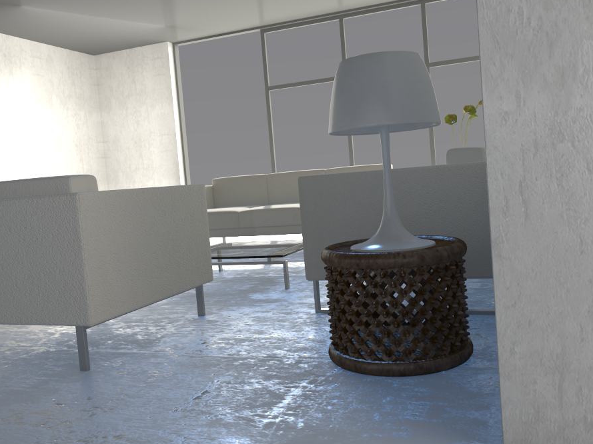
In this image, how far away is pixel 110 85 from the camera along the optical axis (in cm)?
805

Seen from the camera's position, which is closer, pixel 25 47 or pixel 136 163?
pixel 25 47

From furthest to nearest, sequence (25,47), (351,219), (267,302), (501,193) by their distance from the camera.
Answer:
(25,47), (267,302), (351,219), (501,193)

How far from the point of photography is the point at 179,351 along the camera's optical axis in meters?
2.13

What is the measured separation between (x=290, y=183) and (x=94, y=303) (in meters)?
3.45

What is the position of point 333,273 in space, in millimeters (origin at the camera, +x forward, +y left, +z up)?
(1774, -112, -153)

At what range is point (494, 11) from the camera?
1103 millimetres

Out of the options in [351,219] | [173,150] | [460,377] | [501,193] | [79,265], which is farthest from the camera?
[173,150]

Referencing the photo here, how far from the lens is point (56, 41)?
7196 mm

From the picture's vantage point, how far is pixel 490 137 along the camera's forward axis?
1127mm

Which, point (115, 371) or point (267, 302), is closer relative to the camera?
point (115, 371)

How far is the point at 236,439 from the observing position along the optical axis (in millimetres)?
1352

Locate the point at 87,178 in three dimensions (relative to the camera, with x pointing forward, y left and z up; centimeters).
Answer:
(206, 73, 15)

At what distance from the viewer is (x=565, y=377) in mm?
1120

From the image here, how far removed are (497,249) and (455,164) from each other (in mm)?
1137

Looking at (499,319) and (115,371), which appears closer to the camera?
(499,319)

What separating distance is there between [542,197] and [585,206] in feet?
0.24

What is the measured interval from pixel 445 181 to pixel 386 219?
0.52m

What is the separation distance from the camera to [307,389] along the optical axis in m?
1.64

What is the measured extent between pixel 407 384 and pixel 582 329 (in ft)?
2.01

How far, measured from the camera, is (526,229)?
112 centimetres

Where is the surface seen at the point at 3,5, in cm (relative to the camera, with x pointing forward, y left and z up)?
(575, 286, 211)
